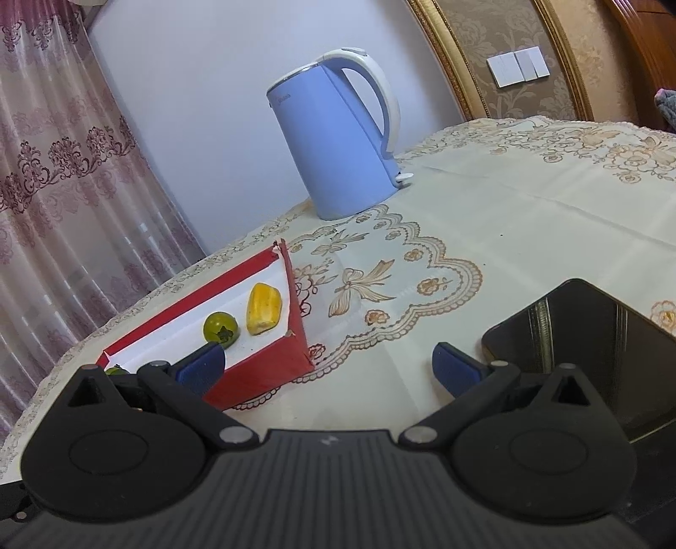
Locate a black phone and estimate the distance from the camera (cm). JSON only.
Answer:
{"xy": [591, 341], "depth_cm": 10.9}

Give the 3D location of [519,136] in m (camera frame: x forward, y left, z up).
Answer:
(0.427, -0.322, 0.222)

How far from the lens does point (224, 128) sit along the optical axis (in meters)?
1.10

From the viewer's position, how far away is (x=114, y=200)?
1.10 m

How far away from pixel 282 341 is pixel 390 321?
0.252 feet

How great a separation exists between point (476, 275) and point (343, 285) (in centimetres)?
12.2

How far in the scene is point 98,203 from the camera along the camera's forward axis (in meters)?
1.03

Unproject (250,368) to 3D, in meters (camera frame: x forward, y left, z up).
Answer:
(0.196, 0.051, -0.066)

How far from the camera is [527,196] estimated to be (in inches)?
10.43

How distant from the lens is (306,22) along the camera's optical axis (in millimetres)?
810

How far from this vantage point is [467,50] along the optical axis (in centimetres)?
64.4

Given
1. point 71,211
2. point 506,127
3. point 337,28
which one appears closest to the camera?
point 506,127

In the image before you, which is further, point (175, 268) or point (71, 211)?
point (175, 268)

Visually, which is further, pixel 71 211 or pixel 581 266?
pixel 71 211

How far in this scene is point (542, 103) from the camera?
0.64m

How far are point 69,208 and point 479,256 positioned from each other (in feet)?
4.21

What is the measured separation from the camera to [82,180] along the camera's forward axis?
0.96 metres

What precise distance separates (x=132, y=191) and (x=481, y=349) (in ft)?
4.79
